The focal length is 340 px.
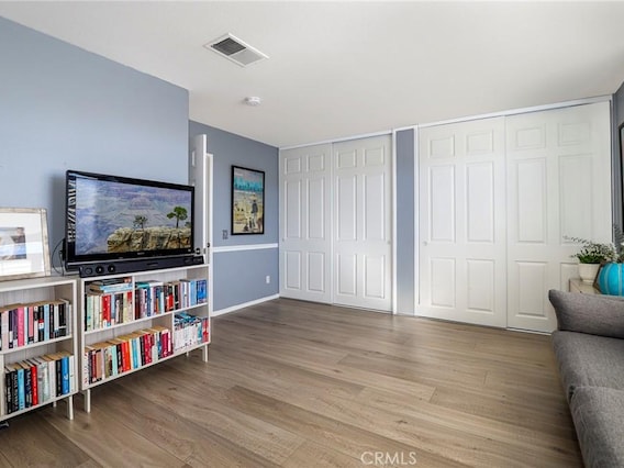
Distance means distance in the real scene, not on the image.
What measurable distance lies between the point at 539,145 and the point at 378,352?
268cm

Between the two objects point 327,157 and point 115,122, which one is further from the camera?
point 327,157

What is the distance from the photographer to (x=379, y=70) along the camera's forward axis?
271 centimetres

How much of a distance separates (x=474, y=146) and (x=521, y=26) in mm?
1841

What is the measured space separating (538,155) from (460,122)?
860 mm

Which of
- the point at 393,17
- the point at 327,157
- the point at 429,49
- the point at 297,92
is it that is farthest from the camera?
the point at 327,157

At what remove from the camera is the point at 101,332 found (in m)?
2.34

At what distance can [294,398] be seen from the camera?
2.24 metres

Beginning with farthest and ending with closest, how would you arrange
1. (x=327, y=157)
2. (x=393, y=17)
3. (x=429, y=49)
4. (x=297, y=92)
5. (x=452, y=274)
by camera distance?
(x=327, y=157) > (x=452, y=274) > (x=297, y=92) > (x=429, y=49) > (x=393, y=17)

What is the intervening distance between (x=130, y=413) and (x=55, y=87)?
215cm

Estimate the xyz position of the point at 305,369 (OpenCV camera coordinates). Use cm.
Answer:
(-5, 108, 269)

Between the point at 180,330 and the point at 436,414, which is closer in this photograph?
the point at 436,414

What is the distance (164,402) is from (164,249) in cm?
108

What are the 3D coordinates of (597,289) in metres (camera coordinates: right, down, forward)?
(2.27, 0.44, 2.81)

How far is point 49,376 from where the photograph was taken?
1876 millimetres

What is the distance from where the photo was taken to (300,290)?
5192 mm

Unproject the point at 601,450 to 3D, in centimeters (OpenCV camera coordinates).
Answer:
(91, 69, 111)

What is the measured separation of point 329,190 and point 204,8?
3.18 meters

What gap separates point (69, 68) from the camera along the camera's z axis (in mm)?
2239

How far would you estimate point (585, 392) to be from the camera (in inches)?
56.4

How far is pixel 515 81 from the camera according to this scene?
2.96 m

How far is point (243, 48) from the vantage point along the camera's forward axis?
2.33 meters

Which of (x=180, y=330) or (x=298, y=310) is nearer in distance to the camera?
(x=180, y=330)
